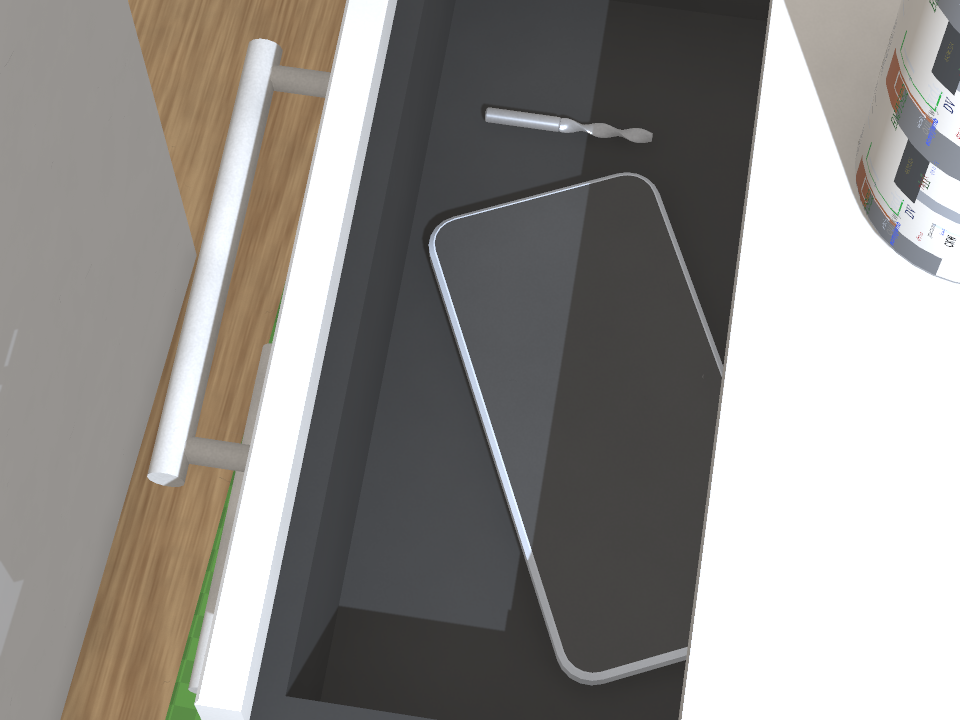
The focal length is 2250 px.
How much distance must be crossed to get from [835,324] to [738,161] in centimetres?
16.1

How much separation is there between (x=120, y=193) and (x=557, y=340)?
4.155 ft

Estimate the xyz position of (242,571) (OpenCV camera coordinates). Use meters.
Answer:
(-0.061, 0.055, 0.580)

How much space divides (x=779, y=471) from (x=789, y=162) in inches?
3.51

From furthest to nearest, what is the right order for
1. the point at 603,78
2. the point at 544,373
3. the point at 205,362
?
the point at 603,78 > the point at 544,373 > the point at 205,362

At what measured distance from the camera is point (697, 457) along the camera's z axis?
2.249ft

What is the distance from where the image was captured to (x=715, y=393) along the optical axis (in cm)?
69.4

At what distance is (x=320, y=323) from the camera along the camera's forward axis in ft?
2.000

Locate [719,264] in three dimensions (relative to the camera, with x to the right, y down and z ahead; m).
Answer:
(0.077, -0.031, 0.721)

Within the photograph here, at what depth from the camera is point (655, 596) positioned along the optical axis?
2.191 feet

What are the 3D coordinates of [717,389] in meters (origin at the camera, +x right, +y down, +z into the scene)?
(0.073, 0.009, 0.695)

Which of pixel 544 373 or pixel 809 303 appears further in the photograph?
pixel 544 373

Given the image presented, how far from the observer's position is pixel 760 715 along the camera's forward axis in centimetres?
54.4

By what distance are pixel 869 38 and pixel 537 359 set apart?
0.148m

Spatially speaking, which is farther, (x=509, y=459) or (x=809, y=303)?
(x=509, y=459)

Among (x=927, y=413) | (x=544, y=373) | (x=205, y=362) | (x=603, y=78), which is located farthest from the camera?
(x=603, y=78)

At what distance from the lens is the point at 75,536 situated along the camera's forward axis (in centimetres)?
198.7

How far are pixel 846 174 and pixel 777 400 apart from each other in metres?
0.069

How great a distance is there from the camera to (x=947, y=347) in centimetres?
58.3

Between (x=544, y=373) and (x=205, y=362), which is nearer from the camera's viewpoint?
(x=205, y=362)

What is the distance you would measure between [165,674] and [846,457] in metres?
1.576

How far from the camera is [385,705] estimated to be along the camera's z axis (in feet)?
2.177

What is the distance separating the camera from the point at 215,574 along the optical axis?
875 mm
